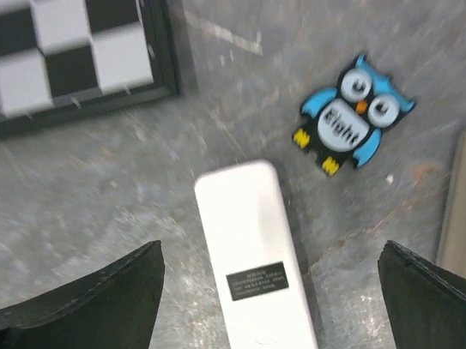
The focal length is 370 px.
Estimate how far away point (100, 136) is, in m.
0.263
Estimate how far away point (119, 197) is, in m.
0.261
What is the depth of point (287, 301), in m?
0.229
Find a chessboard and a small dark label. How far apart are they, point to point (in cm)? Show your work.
Chessboard: at (27, 64), depth ≈ 24.7 cm
Small dark label: at (260, 280), depth ≈ 23.1 cm
Gap across the image ≈ 21.1 cm
Depth gap = 24.7 − 23.1 = 1.6 cm
Total distance = √(gap across the image² + depth gap²) = √(21.1² + 1.6²) = 21.2 cm
